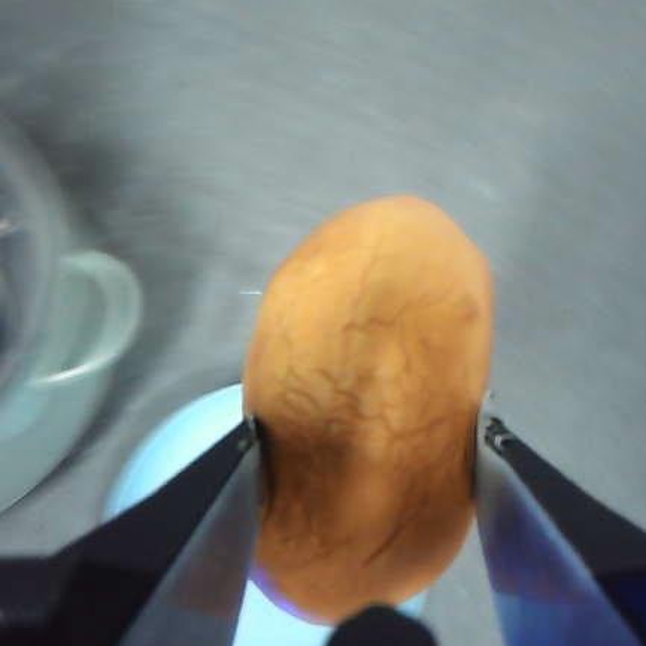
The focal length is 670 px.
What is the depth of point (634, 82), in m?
0.594
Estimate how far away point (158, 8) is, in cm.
57.0
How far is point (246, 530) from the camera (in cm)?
11.2
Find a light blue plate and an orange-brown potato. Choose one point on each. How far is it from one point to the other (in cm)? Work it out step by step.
Light blue plate: pixel (270, 634), depth ≈ 42.3 cm
Orange-brown potato: pixel (369, 358), depth ≈ 11.7 cm
Difference across the image ≈ 20.7 cm
Depth difference = 42.3 − 11.7 = 30.6 cm
Straight-line distance = √(difference across the image² + depth difference²) = √(20.7² + 30.6²) = 36.9 cm
